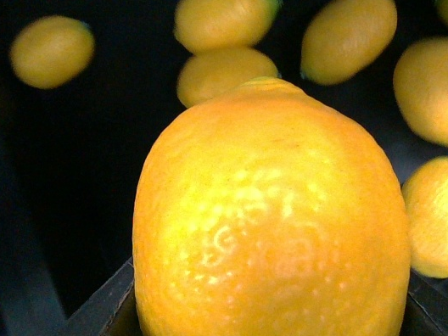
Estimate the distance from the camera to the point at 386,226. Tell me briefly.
About 6.5 cm.

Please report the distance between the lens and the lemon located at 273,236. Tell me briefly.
Depth: 5.8 cm.

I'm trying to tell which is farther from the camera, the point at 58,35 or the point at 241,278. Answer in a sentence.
That's the point at 58,35.

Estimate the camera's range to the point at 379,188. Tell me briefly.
Roughly 6.7 cm from the viewpoint.

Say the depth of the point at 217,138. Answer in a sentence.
Its depth is about 6.5 cm.

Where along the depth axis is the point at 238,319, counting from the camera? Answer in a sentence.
It's about 6.0 cm away.

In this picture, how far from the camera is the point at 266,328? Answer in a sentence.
It's about 5.9 cm away.

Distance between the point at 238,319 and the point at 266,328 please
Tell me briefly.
About 0.5 cm.

